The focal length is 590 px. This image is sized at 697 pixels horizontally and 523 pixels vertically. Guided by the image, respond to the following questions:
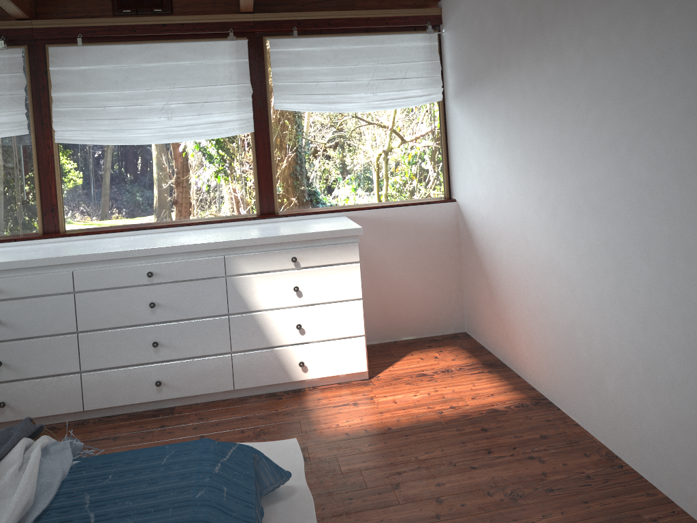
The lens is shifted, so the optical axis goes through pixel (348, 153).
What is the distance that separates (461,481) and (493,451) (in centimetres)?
27

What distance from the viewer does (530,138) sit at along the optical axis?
9.84 feet

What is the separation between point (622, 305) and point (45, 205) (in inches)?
130

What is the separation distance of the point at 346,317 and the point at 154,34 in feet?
7.00

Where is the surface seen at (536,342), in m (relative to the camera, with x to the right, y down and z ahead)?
(0.98, 0.98, 3.10)

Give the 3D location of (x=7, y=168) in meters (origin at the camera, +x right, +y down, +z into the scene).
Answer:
(-2.12, 0.09, 3.70)

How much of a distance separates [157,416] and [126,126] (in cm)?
171

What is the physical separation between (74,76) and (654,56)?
3.21m

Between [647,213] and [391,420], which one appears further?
[391,420]

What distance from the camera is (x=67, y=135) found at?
3671 mm

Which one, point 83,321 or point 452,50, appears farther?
point 452,50

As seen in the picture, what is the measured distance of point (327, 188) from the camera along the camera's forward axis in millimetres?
4060

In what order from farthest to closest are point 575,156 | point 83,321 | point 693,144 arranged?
point 83,321, point 575,156, point 693,144

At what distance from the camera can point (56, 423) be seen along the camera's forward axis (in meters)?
3.12

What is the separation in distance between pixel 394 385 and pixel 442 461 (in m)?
0.81

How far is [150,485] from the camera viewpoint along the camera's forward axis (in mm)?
1937

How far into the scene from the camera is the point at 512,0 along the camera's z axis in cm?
309

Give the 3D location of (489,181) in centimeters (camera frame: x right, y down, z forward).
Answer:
(84, 17, 354)

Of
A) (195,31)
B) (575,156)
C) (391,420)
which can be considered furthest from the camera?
(195,31)

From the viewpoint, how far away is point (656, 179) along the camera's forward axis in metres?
2.11

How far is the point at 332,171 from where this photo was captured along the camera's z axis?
407 centimetres

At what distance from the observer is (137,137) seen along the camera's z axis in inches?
148

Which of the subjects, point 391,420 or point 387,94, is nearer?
point 391,420
